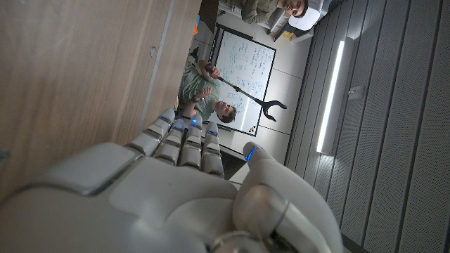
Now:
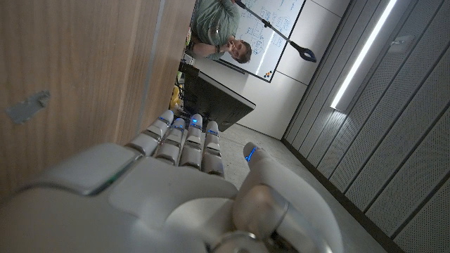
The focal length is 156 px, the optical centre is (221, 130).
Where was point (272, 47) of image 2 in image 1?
[251, 106]
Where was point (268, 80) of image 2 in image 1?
[253, 134]
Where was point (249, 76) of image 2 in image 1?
[235, 133]
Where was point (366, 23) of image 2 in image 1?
[323, 81]
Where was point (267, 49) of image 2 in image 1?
[247, 108]
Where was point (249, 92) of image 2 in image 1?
[238, 146]
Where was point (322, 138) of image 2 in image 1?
[318, 183]
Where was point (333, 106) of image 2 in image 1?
[319, 150]
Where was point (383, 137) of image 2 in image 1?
[376, 173]
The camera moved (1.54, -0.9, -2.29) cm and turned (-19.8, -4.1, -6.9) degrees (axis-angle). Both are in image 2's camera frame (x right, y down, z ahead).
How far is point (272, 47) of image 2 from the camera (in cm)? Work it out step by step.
In image 1: (251, 106)
Lens distortion: small, but non-square pixels can throw off triangulation
Estimated depth ~ 196.4 cm
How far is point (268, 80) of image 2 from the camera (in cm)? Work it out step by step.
In image 1: (253, 134)
Lens distortion: small
Corrected for the turn = (253, 134) rotated by (19.8, 4.1, 6.9) degrees = (269, 83)
Disparity in y = 83 - 80 = 3 px, too small to triangulate
Estimated depth ~ 208.0 cm
